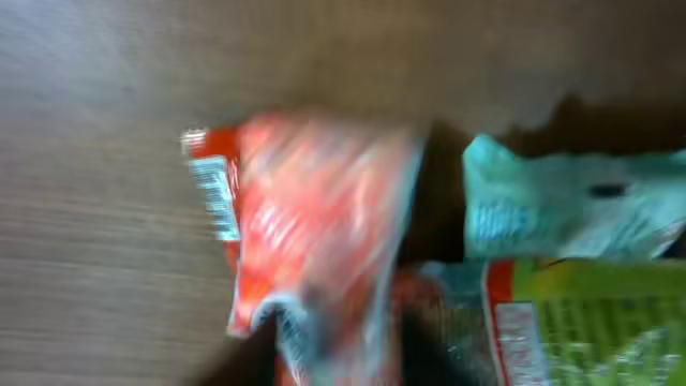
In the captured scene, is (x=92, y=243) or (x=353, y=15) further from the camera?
(x=92, y=243)

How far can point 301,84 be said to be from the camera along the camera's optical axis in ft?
0.430

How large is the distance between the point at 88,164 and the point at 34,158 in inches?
0.78

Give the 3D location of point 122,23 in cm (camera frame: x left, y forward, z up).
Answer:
(7.6, 12.1, 5.9)

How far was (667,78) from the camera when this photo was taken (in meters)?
0.139

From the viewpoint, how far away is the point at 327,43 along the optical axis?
127 millimetres

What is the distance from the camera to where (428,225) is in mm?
154

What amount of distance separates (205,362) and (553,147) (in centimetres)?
19.1

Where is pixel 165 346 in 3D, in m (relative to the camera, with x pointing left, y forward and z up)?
(0.085, 0.168, -0.075)

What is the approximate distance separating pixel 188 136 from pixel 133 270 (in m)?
0.068

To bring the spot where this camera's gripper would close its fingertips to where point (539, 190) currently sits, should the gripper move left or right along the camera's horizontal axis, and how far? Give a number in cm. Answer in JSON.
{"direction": "right", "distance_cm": 6.8}

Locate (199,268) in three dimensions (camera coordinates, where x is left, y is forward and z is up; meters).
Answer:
(0.062, 0.155, -0.034)

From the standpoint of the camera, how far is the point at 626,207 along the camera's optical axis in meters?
0.110

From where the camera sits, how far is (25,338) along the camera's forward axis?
0.162 meters

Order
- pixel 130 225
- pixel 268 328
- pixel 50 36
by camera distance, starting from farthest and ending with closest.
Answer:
pixel 130 225 → pixel 50 36 → pixel 268 328

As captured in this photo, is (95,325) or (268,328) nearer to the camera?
(268,328)

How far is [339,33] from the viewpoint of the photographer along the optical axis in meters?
0.126

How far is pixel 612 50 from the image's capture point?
0.439ft

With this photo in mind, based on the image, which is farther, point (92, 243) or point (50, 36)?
point (92, 243)

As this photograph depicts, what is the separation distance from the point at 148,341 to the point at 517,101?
0.198 m

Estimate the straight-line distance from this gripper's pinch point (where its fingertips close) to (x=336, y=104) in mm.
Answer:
79

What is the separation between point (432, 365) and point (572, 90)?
5.12 inches

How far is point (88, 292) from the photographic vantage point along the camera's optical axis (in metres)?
0.155

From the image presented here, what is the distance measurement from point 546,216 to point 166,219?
0.145 m

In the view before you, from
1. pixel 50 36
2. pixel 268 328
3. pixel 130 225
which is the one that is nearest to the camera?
pixel 268 328

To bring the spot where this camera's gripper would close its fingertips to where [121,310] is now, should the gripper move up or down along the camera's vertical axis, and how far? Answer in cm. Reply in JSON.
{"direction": "down", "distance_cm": 2.0}

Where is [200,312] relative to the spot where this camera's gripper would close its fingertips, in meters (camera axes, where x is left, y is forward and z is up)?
(0.065, 0.068, -0.022)
